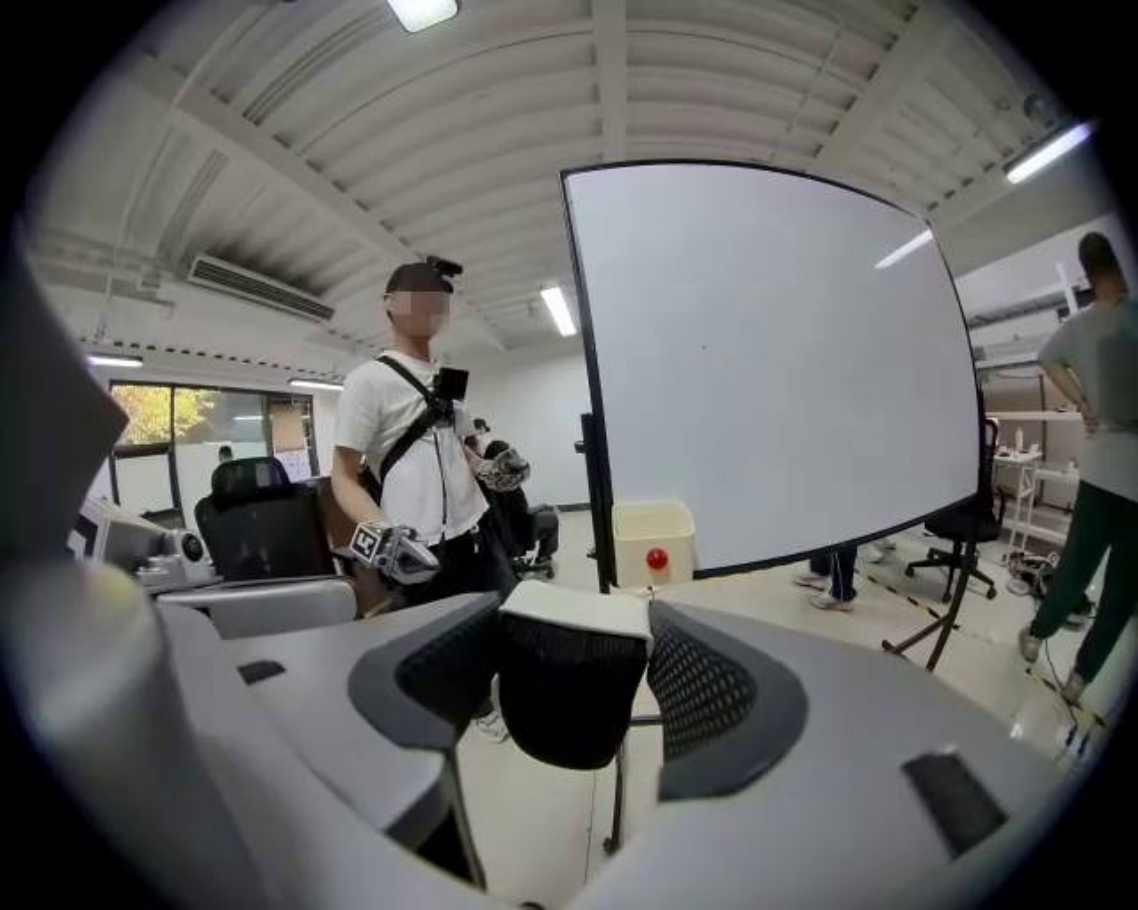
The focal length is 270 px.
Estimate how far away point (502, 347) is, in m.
3.435
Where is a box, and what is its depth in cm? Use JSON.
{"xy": [653, 537], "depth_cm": 37.2}
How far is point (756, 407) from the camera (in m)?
0.429
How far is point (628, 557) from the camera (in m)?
0.383
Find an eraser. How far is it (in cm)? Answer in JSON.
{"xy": [566, 695], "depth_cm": 8.4}
